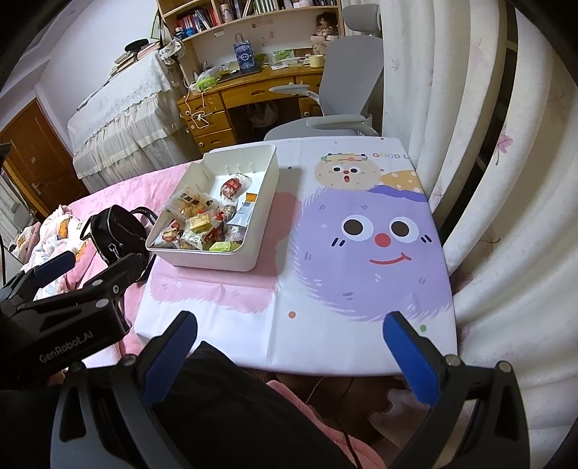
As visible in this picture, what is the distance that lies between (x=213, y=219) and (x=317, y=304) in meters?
0.252

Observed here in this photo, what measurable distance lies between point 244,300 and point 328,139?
1.766ft

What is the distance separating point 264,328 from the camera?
364mm

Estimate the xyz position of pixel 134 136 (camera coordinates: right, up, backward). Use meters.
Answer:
(-1.213, 0.875, -1.246)

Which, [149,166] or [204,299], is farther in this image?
[149,166]

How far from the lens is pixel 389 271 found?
377mm

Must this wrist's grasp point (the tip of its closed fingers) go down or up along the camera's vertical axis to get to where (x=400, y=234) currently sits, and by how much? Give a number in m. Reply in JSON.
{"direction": "up", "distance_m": 0.066}

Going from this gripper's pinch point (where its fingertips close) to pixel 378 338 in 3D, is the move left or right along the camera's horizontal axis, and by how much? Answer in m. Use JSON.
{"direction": "right", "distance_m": 0.142}

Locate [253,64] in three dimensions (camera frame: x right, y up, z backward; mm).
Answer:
(-279, 1388, -1211)

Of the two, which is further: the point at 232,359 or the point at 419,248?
the point at 419,248

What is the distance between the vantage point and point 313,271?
404 millimetres

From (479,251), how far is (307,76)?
1.270m

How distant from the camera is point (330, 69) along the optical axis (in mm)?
833

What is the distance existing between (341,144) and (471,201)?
0.438 metres

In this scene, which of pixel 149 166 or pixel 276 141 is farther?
pixel 149 166

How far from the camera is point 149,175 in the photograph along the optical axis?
0.975 meters

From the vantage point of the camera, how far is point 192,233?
41.0 cm

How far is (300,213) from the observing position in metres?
0.482

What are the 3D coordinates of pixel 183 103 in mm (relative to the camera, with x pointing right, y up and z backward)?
(-739, 1007, -1154)

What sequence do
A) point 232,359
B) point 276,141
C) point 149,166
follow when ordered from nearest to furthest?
point 232,359 < point 276,141 < point 149,166

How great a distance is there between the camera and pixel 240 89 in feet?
3.653

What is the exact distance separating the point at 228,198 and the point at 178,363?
1.630 feet

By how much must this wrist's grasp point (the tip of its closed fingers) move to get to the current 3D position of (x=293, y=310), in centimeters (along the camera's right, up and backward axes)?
(0.5, -7.1, -24.3)

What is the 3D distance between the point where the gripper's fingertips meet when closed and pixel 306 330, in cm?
24.3

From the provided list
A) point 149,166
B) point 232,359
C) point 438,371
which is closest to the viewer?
point 438,371

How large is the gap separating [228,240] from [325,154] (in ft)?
1.224

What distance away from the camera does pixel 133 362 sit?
0.216ft
